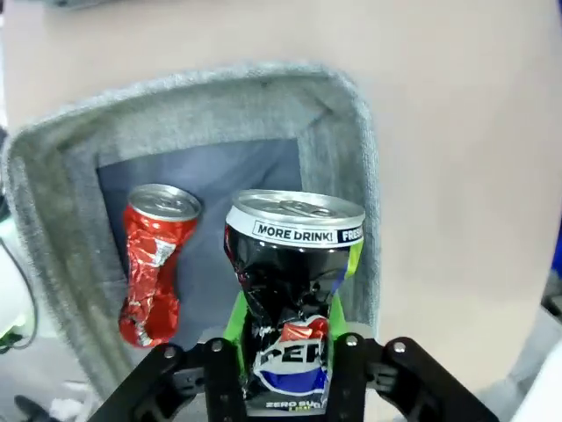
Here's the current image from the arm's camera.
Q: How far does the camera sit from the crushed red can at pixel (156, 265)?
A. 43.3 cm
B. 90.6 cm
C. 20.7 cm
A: C. 20.7 cm
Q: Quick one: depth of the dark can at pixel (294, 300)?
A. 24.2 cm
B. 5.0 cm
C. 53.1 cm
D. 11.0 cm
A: D. 11.0 cm
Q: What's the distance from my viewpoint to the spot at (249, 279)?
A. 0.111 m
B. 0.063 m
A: A. 0.111 m
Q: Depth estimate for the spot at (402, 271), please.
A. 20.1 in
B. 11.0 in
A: B. 11.0 in
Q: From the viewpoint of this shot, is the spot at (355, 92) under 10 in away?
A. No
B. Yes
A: B. Yes
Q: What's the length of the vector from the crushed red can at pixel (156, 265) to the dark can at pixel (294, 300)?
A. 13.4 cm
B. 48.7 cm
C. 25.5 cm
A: A. 13.4 cm
